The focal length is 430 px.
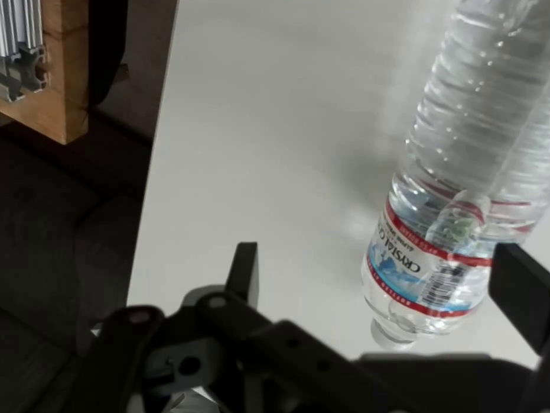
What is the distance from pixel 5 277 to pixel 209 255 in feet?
3.79

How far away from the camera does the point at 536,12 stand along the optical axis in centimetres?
13.3

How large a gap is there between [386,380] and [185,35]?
0.22 m

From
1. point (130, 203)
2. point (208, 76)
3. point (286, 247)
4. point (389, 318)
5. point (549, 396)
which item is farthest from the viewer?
point (130, 203)

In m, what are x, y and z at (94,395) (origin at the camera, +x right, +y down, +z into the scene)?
(-0.034, 0.036, 0.084)

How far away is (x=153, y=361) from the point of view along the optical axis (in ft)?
0.33

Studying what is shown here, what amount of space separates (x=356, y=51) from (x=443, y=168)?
0.266 ft

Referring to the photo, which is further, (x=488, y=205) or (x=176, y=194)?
(x=176, y=194)

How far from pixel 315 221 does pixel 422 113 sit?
0.12m

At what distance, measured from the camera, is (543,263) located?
0.24 metres

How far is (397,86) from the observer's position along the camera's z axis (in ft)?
0.71

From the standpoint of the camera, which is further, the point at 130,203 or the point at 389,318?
the point at 130,203

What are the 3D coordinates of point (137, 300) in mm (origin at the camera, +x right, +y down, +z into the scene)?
(-130, 90, 418)

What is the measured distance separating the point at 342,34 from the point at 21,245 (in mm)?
1143

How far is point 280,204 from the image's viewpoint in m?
0.29

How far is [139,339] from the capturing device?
0.328 feet

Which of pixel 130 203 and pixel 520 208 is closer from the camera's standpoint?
pixel 520 208

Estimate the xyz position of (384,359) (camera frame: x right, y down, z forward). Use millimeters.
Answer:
(25, 34, 96)

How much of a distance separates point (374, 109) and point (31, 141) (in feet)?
3.92

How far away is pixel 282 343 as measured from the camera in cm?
9.1

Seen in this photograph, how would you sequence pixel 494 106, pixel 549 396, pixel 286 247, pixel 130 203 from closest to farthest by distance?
pixel 549 396
pixel 494 106
pixel 286 247
pixel 130 203

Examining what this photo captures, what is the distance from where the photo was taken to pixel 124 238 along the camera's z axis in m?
1.03

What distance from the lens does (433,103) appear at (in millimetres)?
169
